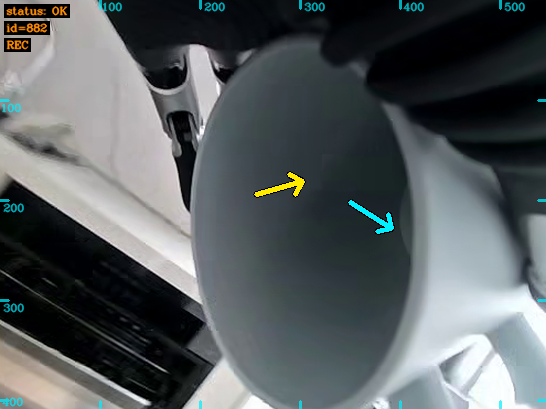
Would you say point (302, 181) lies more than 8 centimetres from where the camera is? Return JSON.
{"result": true}

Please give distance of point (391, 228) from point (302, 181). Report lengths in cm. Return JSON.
{"result_cm": 4.0}

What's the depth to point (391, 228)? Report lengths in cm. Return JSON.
{"result_cm": 13.3}

